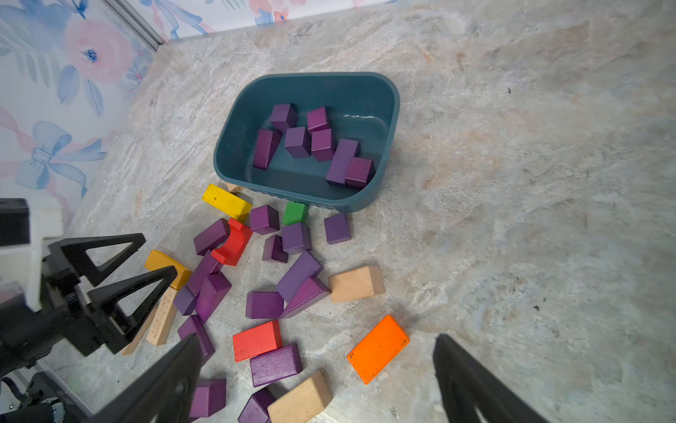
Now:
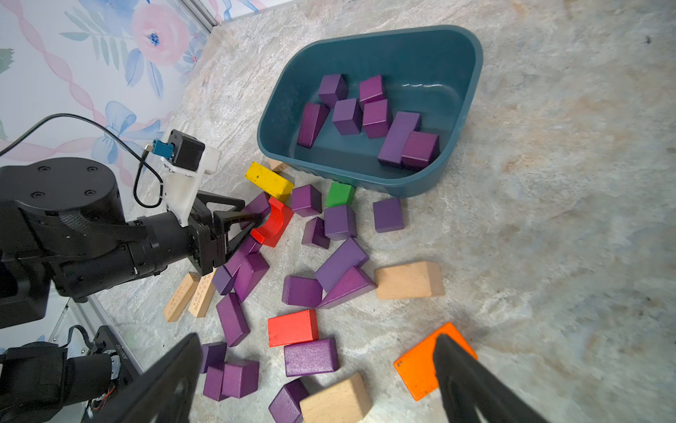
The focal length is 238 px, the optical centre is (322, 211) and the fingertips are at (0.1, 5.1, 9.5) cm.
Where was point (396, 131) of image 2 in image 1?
[340, 156]
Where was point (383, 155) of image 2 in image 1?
[330, 177]
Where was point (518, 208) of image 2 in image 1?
[434, 217]
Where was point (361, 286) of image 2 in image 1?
[317, 293]
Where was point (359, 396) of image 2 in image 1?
[320, 390]
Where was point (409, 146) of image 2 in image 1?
[350, 170]
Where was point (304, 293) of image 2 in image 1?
[266, 306]
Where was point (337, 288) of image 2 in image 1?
[296, 298]
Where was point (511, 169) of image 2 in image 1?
[428, 186]
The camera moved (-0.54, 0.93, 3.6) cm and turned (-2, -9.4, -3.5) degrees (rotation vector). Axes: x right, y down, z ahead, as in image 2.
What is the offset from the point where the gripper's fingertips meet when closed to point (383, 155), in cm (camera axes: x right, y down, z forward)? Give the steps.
In image 1: (330, 177)
Lens distortion: small, but non-square pixels can throw off triangulation
Depth ≈ 28.4 cm
Right of the camera ≈ 7.3 cm
Down from the camera ≈ -6.2 cm
From the fingertips = (right, down, depth) - fingertips = (7.3, -6.2, 28.4) - (0.1, 5.1, 9.5) = (7.2, -11.3, 18.9) cm
Between the fingers? no
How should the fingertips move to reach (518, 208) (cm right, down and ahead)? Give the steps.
In image 1: (434, 217)
Lens distortion: small
With the camera's turn undone = (434, 217) rotated by (2, 9.4, 3.5) degrees = (486, 218)
Disparity in x = 486 - 518 = -32 px
Pixels from centre = 486 - 322 = 164 px
Depth = (focal length · move right - pixels from centre · move ahead) / disparity = (238 · (-0.54) - 164 · 3.6) / (-32) = (-128.52 - 590.4) / (-32) = -718.92 / (-32) = 22.5 cm
Right of the camera = (x - centre x) · depth / focal length = (518 - 322) · 22.5 / 238 = 18.5 cm
Down from the camera = (y - centre y) · depth / focal length = (208 - 211) · 22.5 / 238 = -0.3 cm
From the fingertips = (right, down, depth) - fingertips = (18.5, -0.3, 22.5) - (0.1, 5.1, 9.5) = (18.4, -5.4, 13.0) cm
Between the fingers? no
